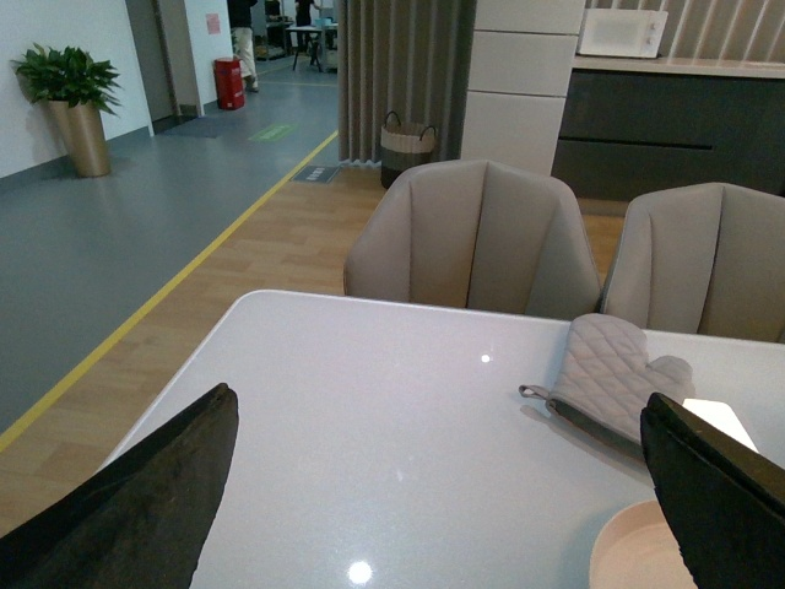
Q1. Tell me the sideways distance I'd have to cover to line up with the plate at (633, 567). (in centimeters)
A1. 20 cm right

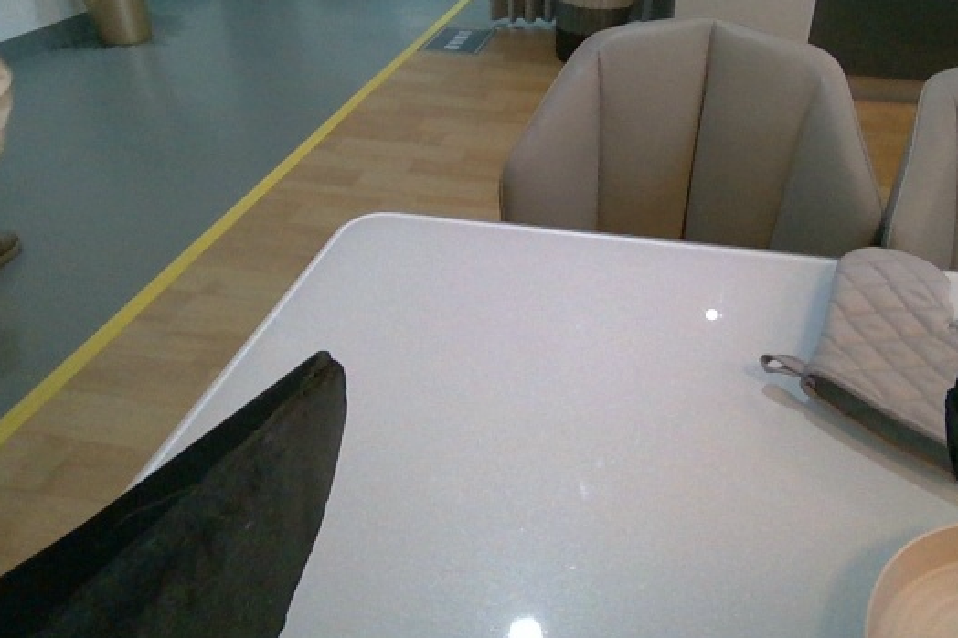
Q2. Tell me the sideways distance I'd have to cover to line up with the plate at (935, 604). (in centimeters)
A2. 20 cm right

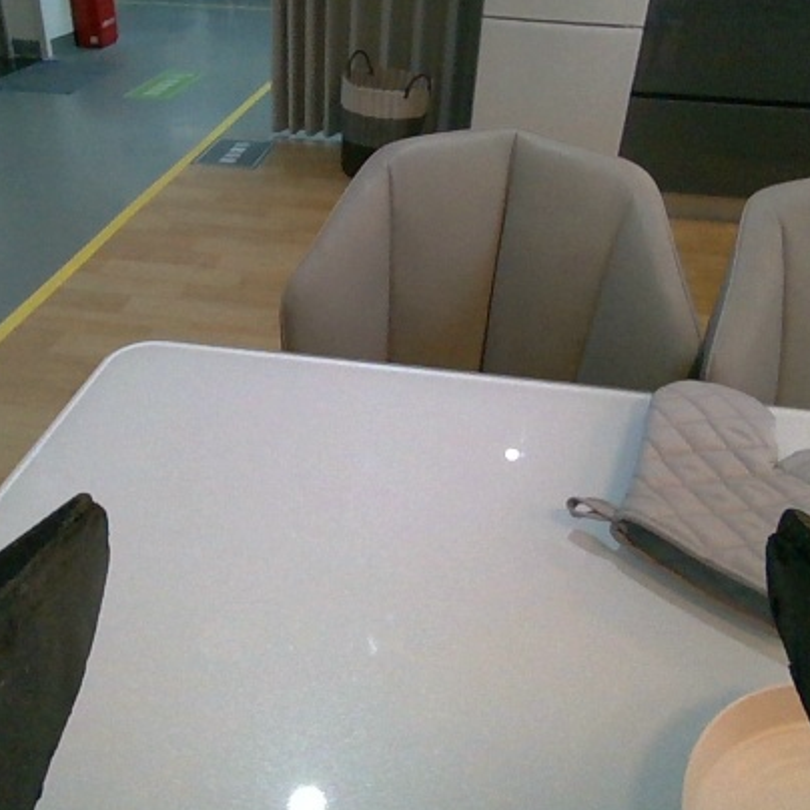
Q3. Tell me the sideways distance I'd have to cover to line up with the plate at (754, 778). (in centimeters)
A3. 20 cm right

